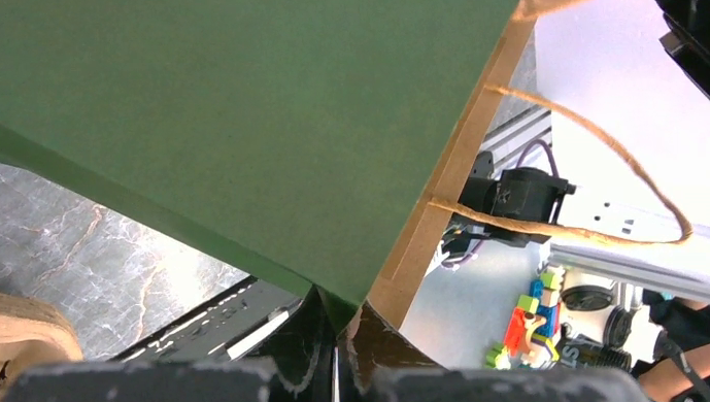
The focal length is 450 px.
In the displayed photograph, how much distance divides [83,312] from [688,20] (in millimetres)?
385

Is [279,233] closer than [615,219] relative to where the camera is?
Yes

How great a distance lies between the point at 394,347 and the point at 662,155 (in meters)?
0.78

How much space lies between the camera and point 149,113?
0.362ft

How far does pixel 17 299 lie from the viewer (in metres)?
0.24

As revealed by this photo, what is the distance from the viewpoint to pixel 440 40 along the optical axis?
0.12 metres

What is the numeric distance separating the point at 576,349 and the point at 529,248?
11.77 inches

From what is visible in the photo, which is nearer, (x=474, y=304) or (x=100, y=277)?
(x=100, y=277)

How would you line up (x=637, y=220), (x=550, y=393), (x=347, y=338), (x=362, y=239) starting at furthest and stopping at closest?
(x=637, y=220), (x=362, y=239), (x=347, y=338), (x=550, y=393)

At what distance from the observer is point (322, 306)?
105mm

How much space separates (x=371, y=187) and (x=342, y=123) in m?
0.02

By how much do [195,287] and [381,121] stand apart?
1.009 feet

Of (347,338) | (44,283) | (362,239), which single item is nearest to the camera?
(347,338)

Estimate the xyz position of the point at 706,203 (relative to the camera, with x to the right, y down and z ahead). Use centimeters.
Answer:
(52.6, 0.4, 67.7)

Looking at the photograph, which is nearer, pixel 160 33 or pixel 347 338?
pixel 347 338

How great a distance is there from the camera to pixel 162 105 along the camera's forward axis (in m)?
0.11

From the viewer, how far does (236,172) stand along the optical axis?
0.11m

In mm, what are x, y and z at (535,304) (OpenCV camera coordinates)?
(329, 190, 814)

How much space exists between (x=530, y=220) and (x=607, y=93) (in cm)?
35.7

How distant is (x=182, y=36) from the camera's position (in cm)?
11.5

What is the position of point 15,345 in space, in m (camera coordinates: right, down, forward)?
(-0.205, 0.087, 0.256)

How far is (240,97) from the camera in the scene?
0.11 metres

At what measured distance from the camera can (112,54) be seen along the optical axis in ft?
0.37
